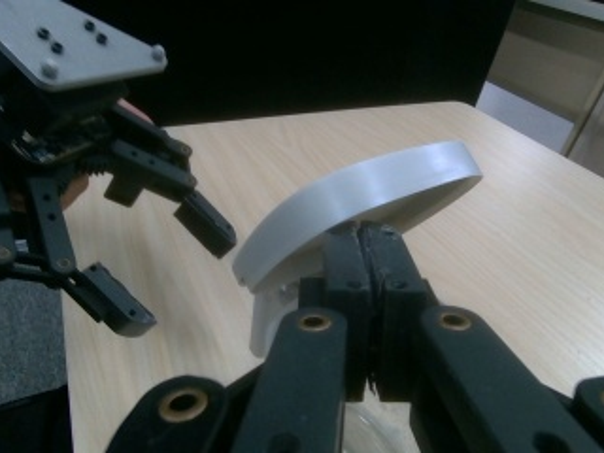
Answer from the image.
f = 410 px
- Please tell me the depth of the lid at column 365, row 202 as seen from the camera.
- About 119 millimetres.
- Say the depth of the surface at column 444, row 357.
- About 60 millimetres.
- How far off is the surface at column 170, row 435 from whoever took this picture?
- About 51 millimetres.
